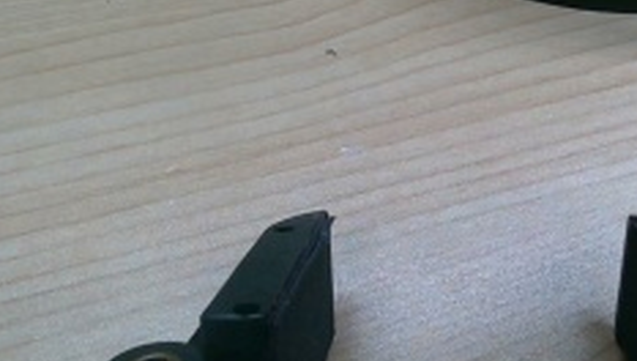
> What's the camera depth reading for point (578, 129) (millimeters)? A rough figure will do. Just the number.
125
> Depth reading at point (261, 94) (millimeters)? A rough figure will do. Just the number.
142
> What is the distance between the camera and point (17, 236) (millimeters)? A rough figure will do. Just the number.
127
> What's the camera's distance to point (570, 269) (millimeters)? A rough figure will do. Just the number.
106
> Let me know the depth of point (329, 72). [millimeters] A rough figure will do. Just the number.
143
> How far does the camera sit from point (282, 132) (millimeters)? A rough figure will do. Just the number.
134
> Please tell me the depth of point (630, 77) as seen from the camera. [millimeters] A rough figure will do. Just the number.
131
